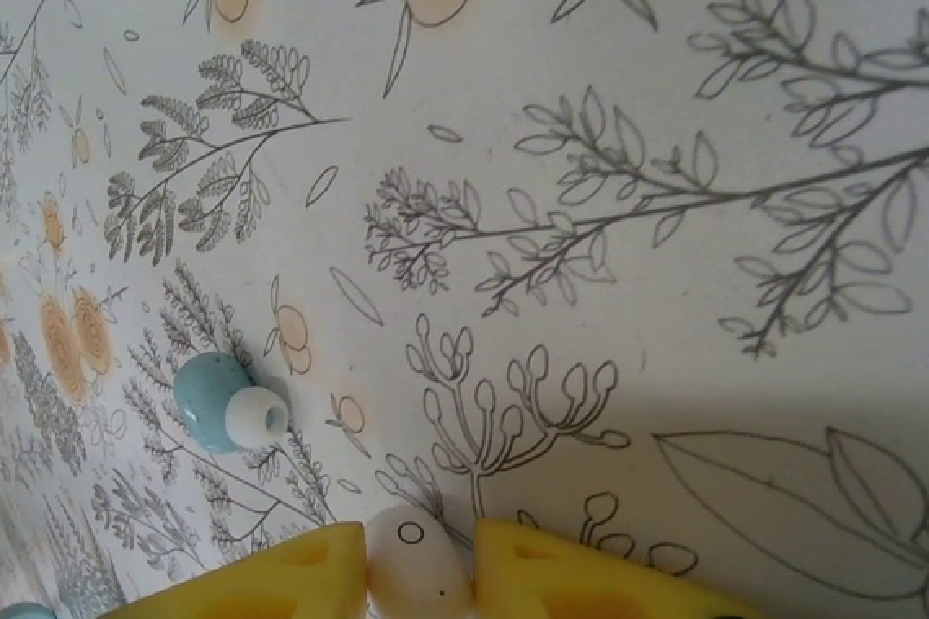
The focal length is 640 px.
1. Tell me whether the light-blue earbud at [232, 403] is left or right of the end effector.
left
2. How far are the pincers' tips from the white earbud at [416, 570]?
0.003 m
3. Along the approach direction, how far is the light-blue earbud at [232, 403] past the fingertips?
0.035 m
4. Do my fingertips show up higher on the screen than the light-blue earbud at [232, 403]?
no
